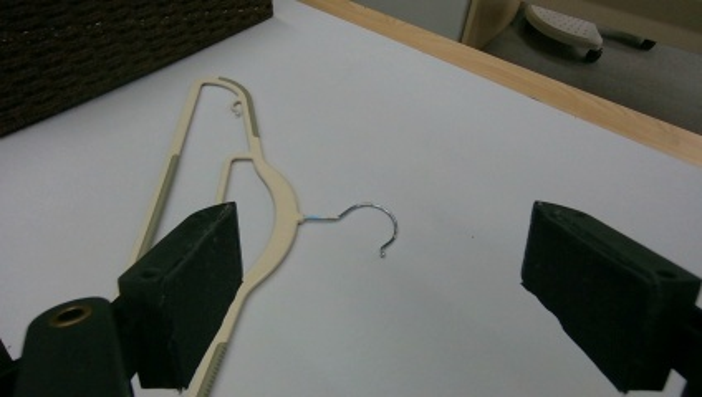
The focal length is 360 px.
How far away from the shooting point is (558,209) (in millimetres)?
89

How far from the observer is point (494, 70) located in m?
0.48

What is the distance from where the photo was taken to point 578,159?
0.35 meters

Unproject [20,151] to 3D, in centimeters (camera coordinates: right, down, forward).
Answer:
(-31.6, -4.5, 34.2)

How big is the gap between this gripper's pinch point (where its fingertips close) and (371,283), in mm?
163

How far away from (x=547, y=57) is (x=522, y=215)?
166.4 cm

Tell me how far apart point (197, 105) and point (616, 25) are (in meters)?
1.36

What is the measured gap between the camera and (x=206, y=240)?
0.257 feet

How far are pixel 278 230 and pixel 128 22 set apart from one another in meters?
0.30

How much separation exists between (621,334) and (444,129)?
1.070 ft

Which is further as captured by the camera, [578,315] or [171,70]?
[171,70]

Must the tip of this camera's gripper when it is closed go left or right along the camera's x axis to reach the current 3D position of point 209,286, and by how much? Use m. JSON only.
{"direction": "left", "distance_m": 0.040}

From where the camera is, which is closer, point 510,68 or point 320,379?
point 320,379

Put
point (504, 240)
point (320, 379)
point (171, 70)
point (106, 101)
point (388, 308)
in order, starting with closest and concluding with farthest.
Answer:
1. point (320, 379)
2. point (388, 308)
3. point (504, 240)
4. point (106, 101)
5. point (171, 70)

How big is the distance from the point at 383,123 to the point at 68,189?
299 mm

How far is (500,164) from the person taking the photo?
1.133ft

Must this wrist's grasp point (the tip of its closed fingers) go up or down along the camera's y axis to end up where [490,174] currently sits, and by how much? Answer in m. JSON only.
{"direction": "up", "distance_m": 0.029}

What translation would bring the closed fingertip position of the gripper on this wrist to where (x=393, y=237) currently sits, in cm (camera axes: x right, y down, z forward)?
(2.5, 2.5, 17.7)

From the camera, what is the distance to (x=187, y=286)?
70 mm

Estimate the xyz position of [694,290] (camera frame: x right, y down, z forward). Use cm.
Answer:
(5.9, 1.6, 6.2)

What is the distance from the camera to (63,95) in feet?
1.21

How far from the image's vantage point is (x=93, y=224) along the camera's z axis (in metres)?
0.29

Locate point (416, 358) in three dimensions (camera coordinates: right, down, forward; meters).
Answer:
(0.043, 0.104, 0.232)

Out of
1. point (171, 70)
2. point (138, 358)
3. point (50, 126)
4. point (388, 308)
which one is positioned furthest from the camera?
point (171, 70)

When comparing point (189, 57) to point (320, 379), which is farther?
point (189, 57)

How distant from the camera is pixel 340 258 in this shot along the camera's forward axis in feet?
0.91

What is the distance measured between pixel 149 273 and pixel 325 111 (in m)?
0.34
